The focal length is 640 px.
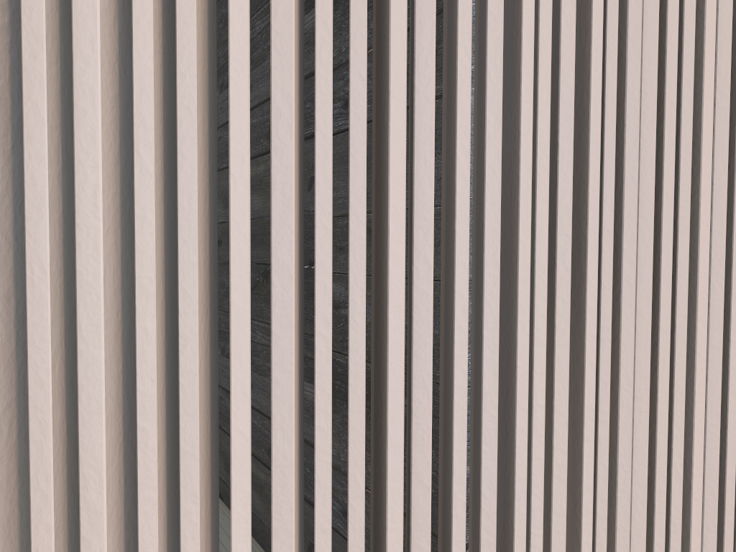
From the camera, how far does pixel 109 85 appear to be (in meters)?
0.38

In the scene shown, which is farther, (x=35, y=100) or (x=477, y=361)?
(x=477, y=361)

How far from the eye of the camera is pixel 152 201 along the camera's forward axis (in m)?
0.38

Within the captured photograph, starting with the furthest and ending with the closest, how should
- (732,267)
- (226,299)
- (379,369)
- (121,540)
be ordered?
(226,299) > (732,267) > (379,369) > (121,540)

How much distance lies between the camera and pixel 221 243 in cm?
243

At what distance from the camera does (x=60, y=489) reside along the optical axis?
0.37 metres

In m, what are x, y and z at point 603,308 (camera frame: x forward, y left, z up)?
(0.59, -0.22, -0.03)

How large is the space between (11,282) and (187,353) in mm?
109

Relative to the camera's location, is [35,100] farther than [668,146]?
No

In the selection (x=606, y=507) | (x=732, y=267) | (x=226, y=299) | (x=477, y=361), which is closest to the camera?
(x=477, y=361)

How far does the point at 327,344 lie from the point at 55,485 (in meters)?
0.18

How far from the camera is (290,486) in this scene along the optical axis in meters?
0.43

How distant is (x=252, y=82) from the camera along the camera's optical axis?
6.89 feet

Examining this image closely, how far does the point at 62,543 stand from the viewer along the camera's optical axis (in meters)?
0.38

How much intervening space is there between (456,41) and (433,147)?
0.09m

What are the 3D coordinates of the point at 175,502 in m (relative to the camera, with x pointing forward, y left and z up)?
(0.44, 0.13, -0.16)

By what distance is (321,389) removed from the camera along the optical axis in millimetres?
446

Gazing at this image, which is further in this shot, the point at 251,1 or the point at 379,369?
the point at 251,1

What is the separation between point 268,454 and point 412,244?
169 cm

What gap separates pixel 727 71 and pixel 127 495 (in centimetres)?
68

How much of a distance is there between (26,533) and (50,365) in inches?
4.5

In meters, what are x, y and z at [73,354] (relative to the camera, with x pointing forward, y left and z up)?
(0.40, 0.18, -0.05)

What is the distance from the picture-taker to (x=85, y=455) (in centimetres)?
37
